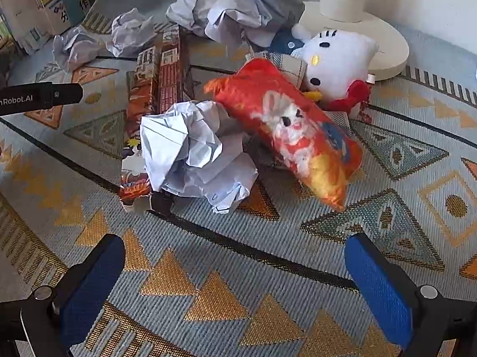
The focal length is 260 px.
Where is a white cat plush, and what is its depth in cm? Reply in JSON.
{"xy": [341, 62], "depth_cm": 13.5}
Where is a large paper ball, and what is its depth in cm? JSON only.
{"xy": [194, 153], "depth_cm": 9.9}
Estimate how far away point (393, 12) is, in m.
0.234
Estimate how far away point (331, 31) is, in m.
0.141
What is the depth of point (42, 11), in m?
0.308
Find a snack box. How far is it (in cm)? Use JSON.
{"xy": [151, 89], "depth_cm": 16.9}
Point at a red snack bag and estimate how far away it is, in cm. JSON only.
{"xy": [294, 123], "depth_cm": 10.3}
